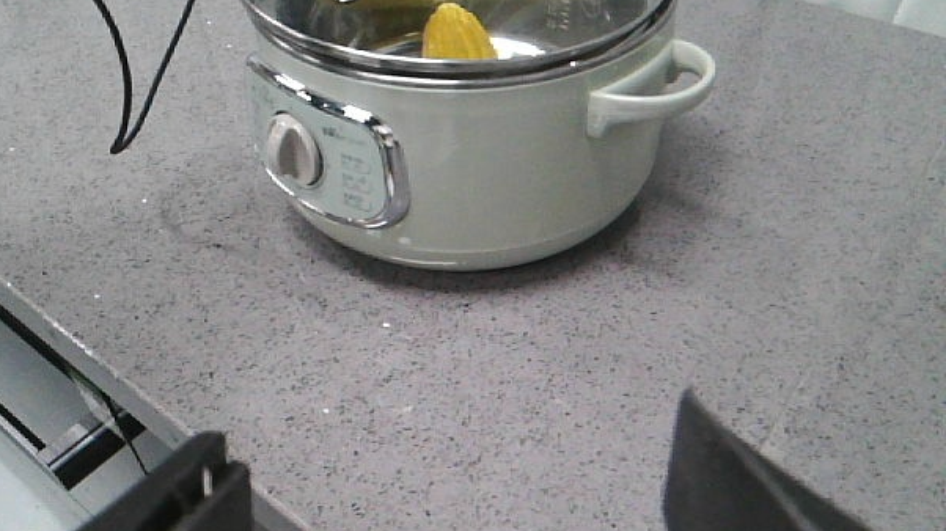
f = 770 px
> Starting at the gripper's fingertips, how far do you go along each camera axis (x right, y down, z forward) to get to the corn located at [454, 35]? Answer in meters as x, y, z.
(0.007, -0.175, 0.359)
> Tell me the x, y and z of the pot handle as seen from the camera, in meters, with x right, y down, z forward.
(0.082, -0.076, 0.365)
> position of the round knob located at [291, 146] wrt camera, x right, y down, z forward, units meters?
(-0.075, -0.062, 0.395)
